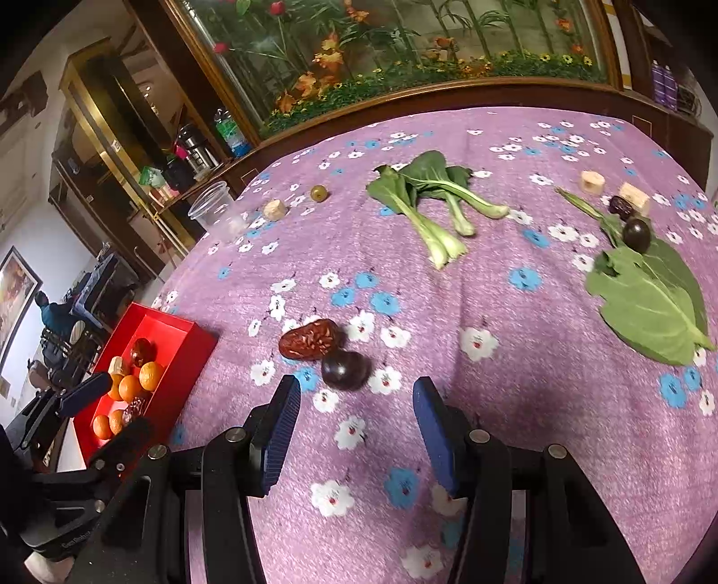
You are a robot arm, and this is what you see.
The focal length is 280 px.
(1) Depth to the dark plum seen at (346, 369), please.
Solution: 0.156 m
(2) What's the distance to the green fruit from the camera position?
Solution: 0.343 m
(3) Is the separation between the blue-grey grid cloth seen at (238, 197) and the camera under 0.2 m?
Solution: This photo doesn't show any blue-grey grid cloth.
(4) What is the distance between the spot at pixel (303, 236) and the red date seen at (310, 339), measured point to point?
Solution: 0.174 m
